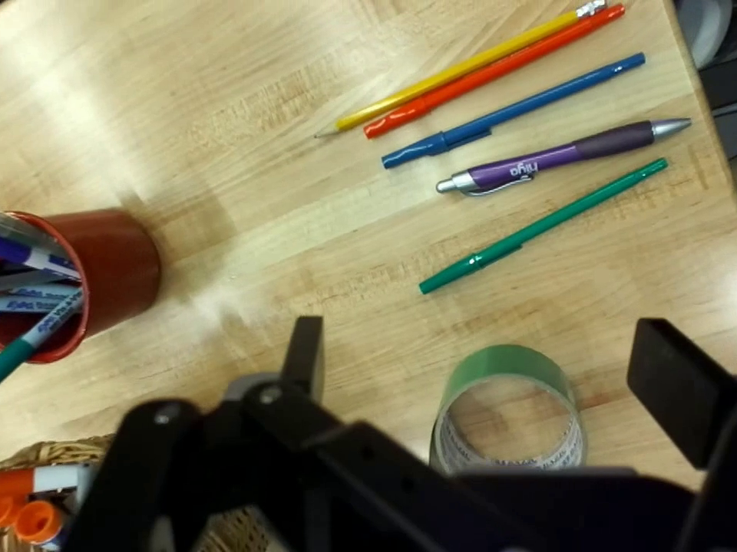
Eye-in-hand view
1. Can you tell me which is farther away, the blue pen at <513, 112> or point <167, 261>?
Looks like point <167, 261>.
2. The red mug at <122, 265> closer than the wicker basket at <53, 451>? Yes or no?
No.
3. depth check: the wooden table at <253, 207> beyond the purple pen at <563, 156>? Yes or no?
Yes.
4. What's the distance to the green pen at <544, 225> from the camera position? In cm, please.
Close to 32.3 centimetres.
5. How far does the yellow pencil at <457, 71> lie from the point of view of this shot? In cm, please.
Around 31.8 centimetres.
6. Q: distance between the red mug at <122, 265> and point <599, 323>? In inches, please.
It comes to 11.6 inches.
